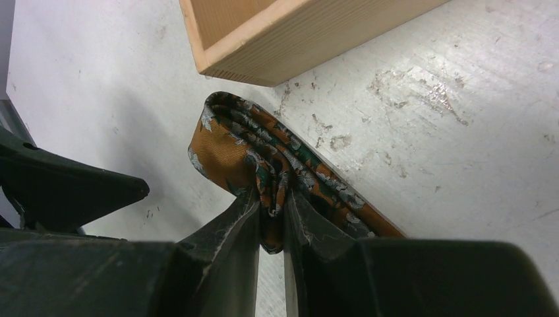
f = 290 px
The box near column 264, row 39 has a depth from the camera of 10 cm.
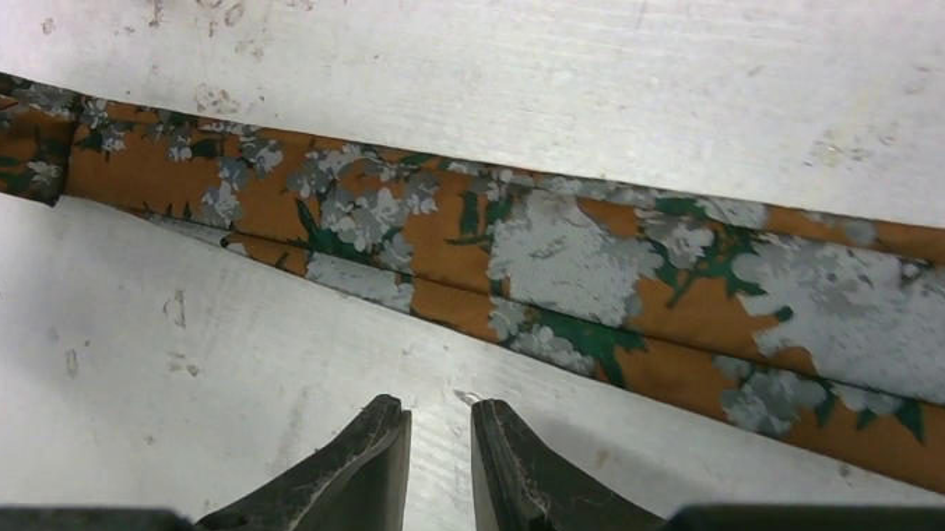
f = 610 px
The strip near column 589, row 266 has a depth from the camera of 16 cm.
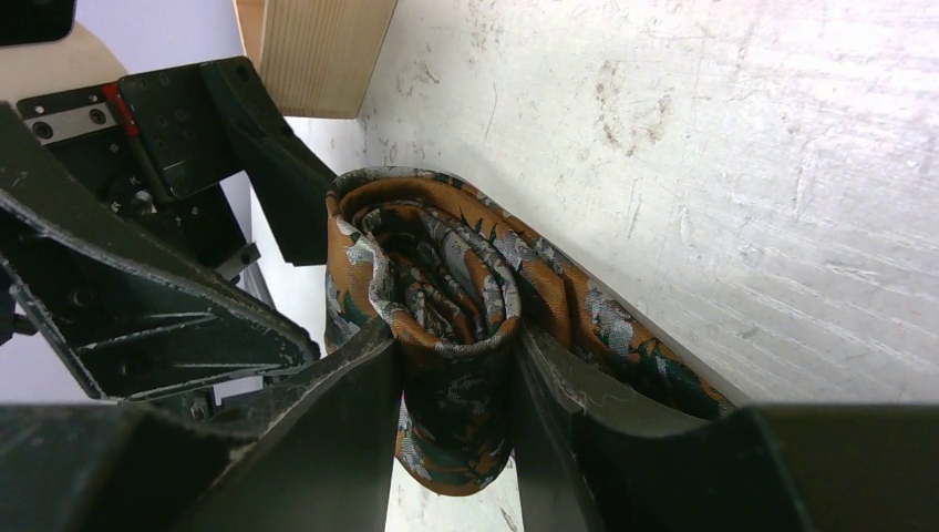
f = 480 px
The roll near column 449, row 287 has a depth from the camera of 15 cm.
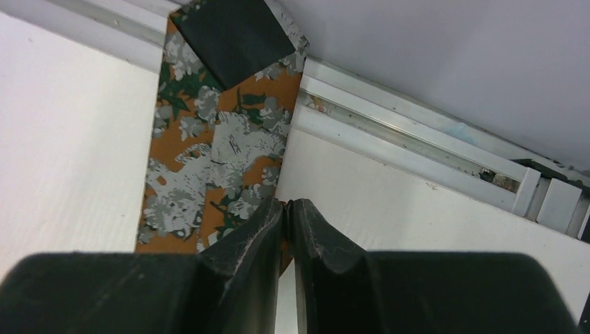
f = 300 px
The metal rail near column 417, row 149 has a depth from the camera of 20 cm.
